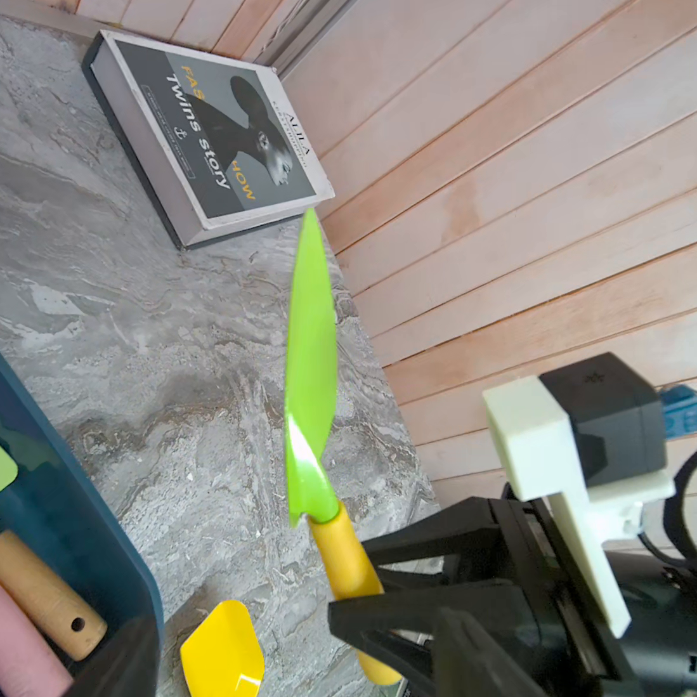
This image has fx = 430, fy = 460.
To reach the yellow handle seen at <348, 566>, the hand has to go right.
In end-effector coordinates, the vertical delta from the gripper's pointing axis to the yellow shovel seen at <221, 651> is twenty-two centimetres down.
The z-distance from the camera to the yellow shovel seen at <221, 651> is thirty-two centimetres.
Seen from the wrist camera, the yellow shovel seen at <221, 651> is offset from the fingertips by six centimetres left.
